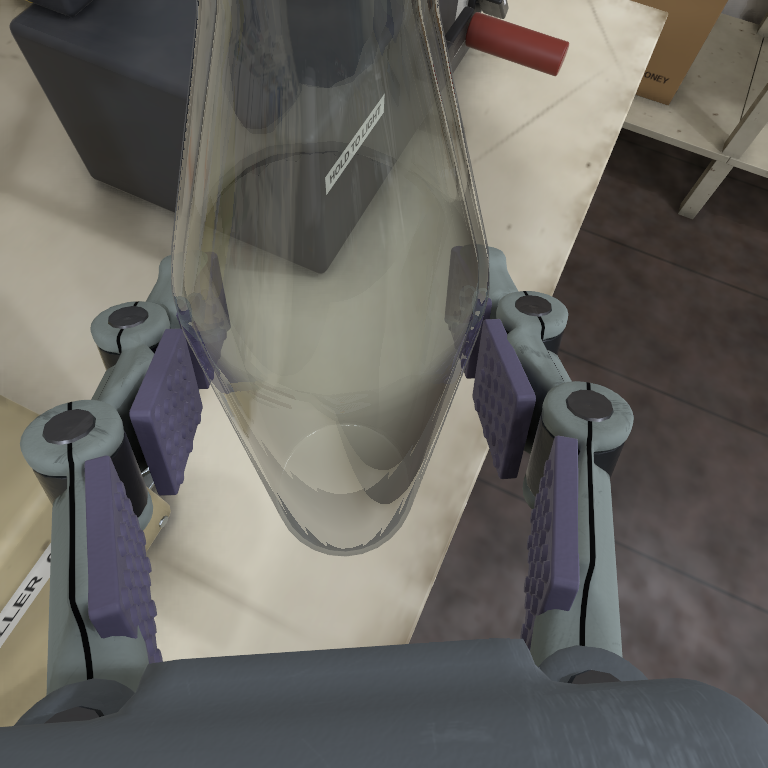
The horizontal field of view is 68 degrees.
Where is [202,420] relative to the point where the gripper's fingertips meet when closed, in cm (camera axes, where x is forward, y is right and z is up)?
(21.5, -10.1, -3.8)

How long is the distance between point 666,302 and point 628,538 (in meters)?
0.648

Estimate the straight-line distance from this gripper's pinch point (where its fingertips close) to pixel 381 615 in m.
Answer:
0.222

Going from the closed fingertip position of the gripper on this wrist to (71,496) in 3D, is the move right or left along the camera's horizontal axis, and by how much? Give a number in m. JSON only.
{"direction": "left", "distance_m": 0.034}

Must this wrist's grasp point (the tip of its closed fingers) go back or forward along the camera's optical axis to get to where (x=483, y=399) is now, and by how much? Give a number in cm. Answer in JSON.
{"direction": "back", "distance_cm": 1.8}

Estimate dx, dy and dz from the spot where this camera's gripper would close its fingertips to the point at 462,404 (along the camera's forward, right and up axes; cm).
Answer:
(22.7, 6.2, -2.9)

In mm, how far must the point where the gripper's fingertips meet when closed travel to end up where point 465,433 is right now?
232

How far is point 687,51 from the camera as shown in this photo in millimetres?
1379

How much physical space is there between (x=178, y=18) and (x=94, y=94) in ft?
0.220

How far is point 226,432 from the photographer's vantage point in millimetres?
351

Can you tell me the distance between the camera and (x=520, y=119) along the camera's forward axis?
48.0 cm

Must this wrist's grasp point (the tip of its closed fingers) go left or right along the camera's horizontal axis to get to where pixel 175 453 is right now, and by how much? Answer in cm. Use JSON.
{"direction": "left", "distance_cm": 2.9}

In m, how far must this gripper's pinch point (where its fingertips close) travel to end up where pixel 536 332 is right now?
0.048

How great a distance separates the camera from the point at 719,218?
163.6 centimetres

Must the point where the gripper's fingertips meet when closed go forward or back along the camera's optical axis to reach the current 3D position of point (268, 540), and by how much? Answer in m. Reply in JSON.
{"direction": "forward", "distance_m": 0.186}

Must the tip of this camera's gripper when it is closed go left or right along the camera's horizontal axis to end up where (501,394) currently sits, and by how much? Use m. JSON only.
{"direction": "right", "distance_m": 0.033}

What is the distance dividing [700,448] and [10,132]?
55.11 inches

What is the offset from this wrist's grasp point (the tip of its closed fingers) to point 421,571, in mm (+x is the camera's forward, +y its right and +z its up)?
(182, 32, -121)

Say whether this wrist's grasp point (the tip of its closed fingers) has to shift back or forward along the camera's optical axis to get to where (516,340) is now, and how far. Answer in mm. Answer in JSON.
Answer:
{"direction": "back", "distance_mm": 26}

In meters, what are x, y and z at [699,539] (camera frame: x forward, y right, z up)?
(1.238, 0.685, -0.337)
